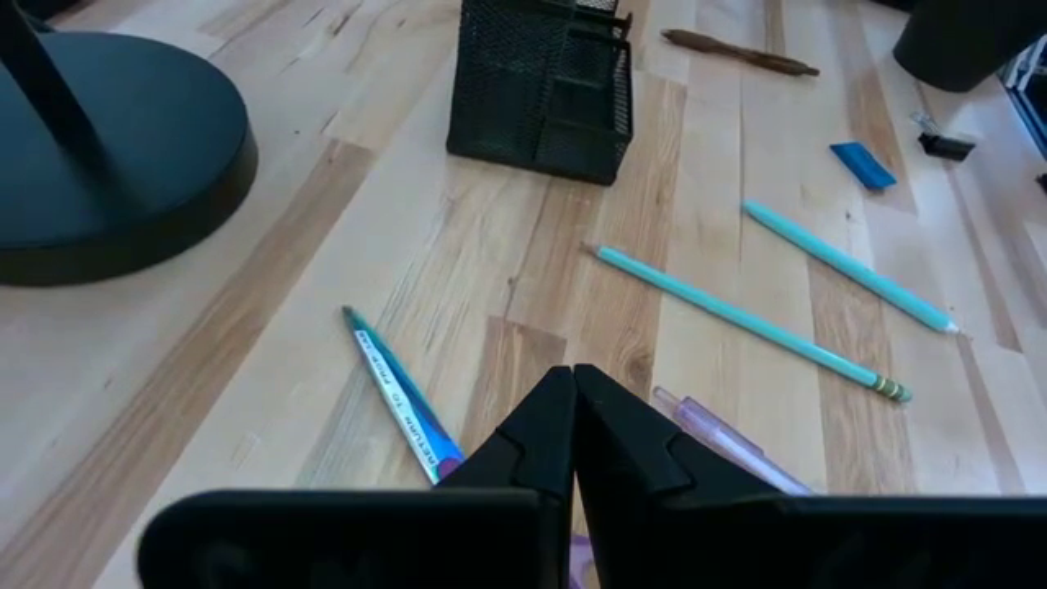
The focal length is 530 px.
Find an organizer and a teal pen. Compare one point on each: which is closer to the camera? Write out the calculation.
Organizer: at (543, 74), depth ~ 27.2 cm
Teal pen: at (880, 285), depth ~ 31.3 cm
Comparison: 27.2 < 31.3
Closer to the camera: organizer
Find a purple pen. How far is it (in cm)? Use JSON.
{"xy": [707, 427], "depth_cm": 24.0}
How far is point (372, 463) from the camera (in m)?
0.209
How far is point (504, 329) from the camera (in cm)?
25.5
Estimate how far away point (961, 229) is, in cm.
37.0
